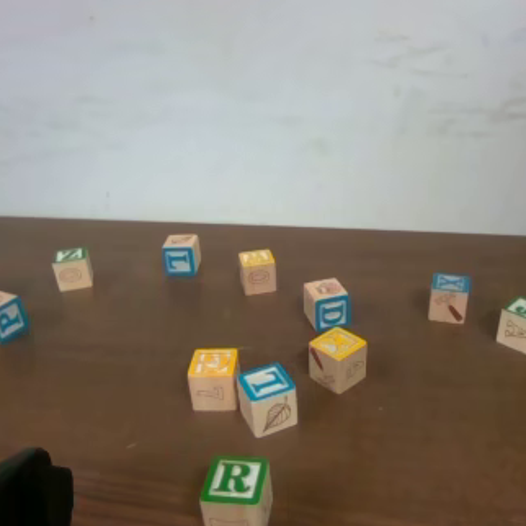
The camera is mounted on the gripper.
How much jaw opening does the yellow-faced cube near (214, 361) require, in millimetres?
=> approx. 31 millimetres
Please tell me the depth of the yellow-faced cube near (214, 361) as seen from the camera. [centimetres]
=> approx. 35.9 centimetres
